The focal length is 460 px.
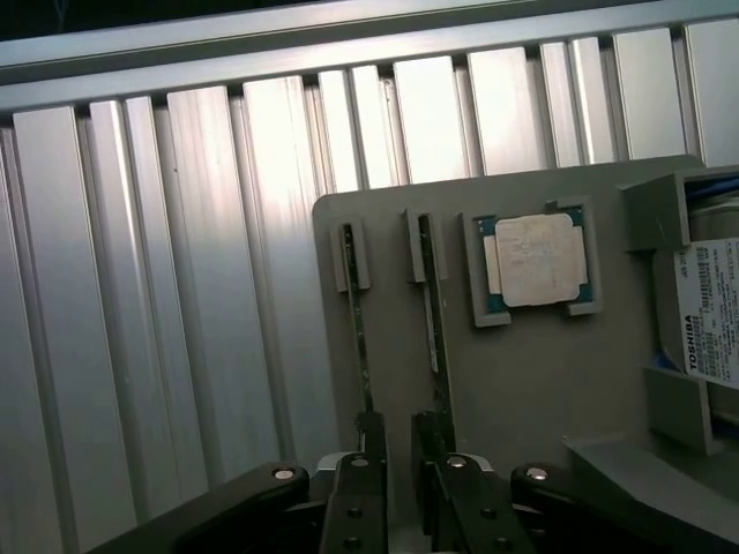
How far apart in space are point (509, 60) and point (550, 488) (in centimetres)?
22.1

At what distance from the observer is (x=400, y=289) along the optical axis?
23.1cm

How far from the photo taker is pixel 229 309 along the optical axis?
237 mm

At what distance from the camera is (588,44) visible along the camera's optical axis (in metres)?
0.241

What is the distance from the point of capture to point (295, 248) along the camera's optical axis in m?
0.237

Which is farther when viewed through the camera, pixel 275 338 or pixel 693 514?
pixel 275 338

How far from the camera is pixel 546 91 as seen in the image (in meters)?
0.241

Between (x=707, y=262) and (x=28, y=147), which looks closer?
(x=707, y=262)

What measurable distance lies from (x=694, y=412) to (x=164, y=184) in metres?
0.279

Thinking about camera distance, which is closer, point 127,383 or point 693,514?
point 693,514

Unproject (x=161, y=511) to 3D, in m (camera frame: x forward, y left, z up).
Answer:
(0.235, 0.108, -0.120)

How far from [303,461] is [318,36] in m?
0.223

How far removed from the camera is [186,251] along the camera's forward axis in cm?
23.7

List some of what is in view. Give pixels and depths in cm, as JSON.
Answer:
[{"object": "ram", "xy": [359, 336], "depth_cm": 22.0}, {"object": "grey holder", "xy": [531, 380], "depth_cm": 23.3}]

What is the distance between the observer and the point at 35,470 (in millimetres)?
234

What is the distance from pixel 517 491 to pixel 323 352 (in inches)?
5.88

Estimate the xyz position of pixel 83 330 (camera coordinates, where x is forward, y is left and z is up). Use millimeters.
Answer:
(235, 148, -25)

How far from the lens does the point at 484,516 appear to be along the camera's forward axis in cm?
8.4
